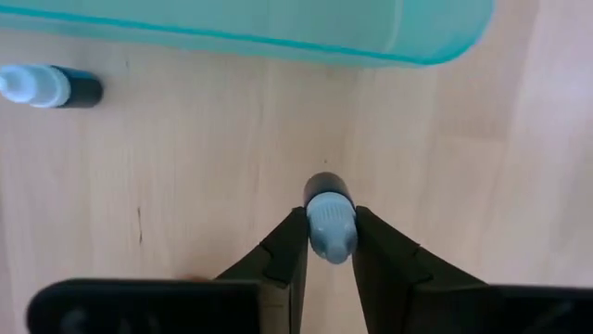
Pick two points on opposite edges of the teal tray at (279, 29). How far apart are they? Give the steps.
True size ≈ 22.3 cm
Edge pixels: (62, 33), (482, 33)
Apparent size = 482 - 62 = 420 px
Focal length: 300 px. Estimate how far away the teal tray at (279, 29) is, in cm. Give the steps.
Depth = focal length × true size / apparent size = 300 × 22.3 / 420 = 15.9 cm
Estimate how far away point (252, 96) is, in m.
0.163
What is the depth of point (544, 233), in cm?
19.2
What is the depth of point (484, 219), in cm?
18.7
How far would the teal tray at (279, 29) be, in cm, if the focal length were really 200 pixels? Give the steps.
Depth = focal length × true size / apparent size = 200 × 22.3 / 420 = 10.6 cm
